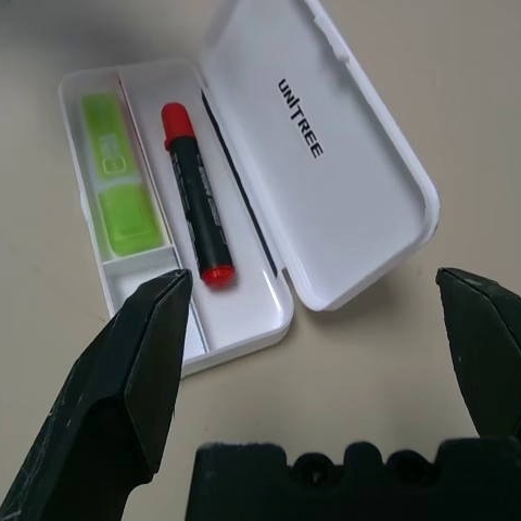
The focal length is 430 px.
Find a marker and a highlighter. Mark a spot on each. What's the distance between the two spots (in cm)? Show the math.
Marker: pixel (195, 194), depth ≈ 22.8 cm
Highlighter: pixel (116, 175), depth ≈ 23.1 cm
Offset across the image ≈ 4.5 cm
Depth offset = 23.1 - 22.8 = 0.3 cm
Straight-line distance = √(offset across the image² + depth offset²) = √(4.5² + 0.3²) = 4.5 cm
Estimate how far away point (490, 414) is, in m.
0.09
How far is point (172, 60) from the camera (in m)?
0.28
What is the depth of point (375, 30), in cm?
33.6
